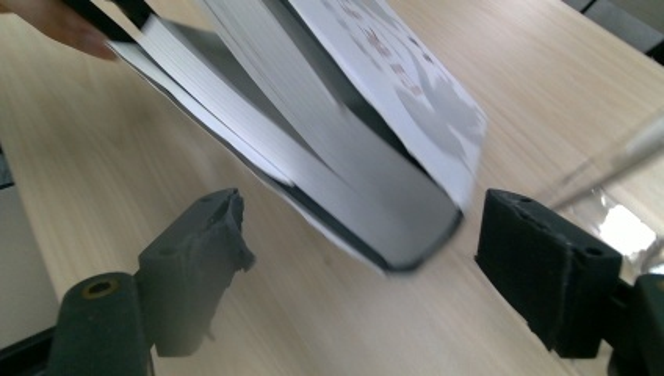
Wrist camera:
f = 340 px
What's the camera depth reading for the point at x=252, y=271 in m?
about 0.228 m

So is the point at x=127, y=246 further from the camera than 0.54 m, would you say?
no

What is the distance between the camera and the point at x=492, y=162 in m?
about 0.294 m

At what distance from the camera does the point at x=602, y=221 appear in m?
about 0.277 m

